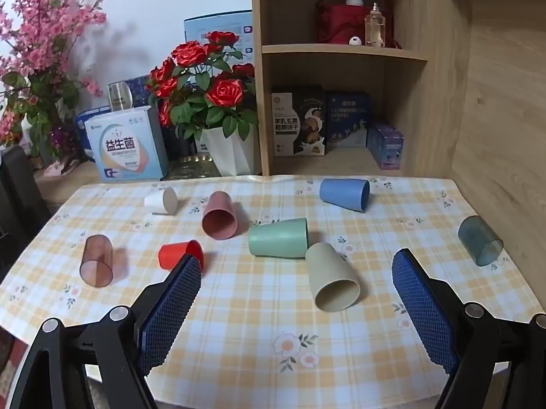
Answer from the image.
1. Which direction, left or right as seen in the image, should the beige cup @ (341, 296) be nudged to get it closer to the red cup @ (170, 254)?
left
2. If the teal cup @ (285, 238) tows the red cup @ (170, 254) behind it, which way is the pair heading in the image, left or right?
right
